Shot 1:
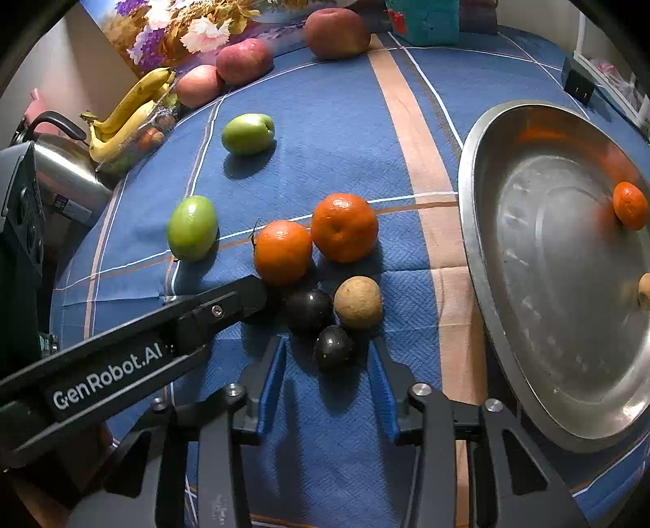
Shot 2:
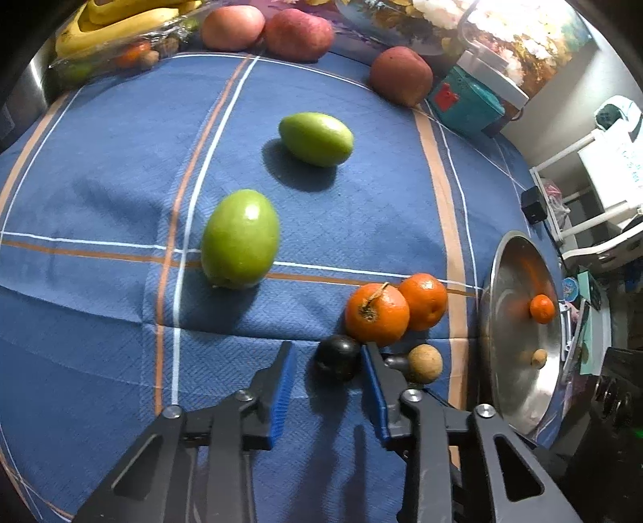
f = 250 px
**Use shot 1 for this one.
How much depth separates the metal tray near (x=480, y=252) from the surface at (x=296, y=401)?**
4 centimetres

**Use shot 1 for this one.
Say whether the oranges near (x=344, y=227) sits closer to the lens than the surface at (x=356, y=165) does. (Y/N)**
Y

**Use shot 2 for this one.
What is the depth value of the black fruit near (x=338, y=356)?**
12 centimetres

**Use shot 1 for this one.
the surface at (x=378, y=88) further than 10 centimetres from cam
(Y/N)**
Y

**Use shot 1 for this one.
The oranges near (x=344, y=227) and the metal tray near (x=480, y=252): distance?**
6 centimetres

